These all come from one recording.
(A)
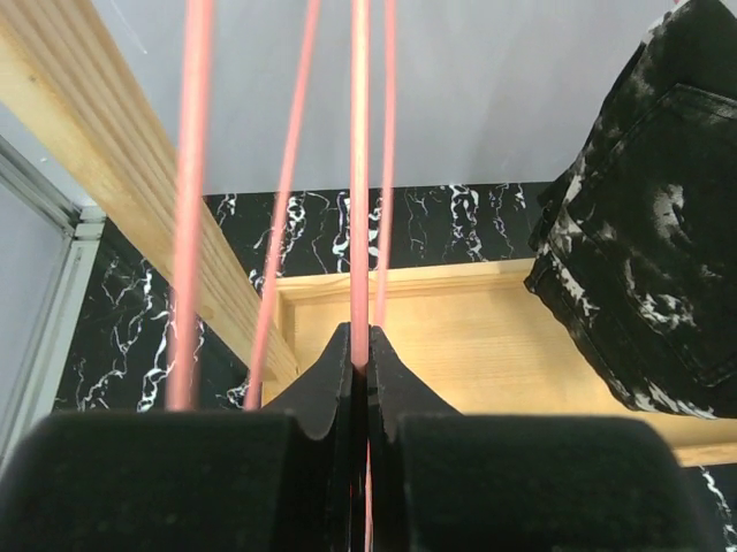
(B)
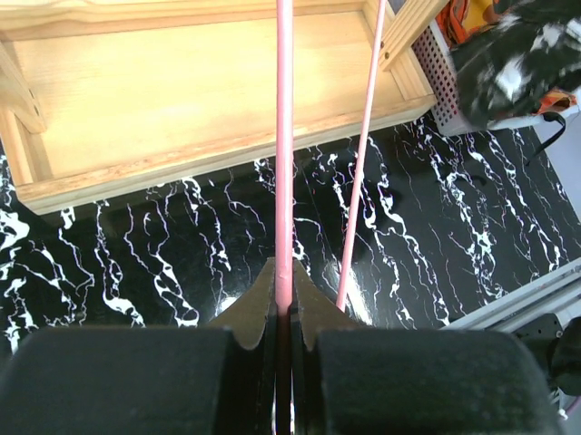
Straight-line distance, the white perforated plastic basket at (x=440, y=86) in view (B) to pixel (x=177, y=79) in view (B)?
0.395 meters

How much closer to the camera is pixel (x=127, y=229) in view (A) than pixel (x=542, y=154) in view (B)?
0.499 meters

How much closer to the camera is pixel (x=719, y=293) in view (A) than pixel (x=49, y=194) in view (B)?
0.100 meters

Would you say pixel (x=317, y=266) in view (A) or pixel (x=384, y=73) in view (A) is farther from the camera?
pixel (x=317, y=266) in view (A)

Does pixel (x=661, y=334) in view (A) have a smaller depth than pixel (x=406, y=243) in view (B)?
yes

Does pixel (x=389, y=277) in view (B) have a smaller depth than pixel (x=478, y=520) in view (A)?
no

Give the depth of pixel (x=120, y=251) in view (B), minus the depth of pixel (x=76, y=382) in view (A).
-0.121 meters

